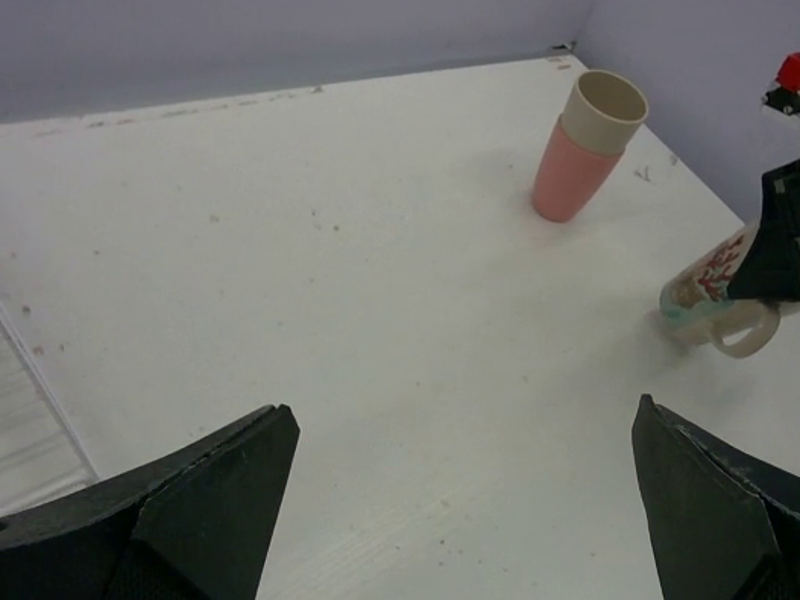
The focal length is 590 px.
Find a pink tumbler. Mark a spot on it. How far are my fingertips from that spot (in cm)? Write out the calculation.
Where the fingertips would meet: at (456, 447), depth ≈ 14.8 cm
Pink tumbler: at (606, 110), depth ≈ 60.8 cm
Ahead = object depth − fingertip depth = 60.8 − 14.8 = 46.0 cm
Right of the fingertips ≈ 12.9 cm
Down from the fingertips ≈ -27.1 cm
Straight-line distance = √(ahead² + right² + down²) = √(46.0² + 12.9² + (-27.1)²) = 54.9 cm
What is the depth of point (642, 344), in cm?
61.7
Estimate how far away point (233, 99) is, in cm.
62.3
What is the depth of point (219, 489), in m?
0.114
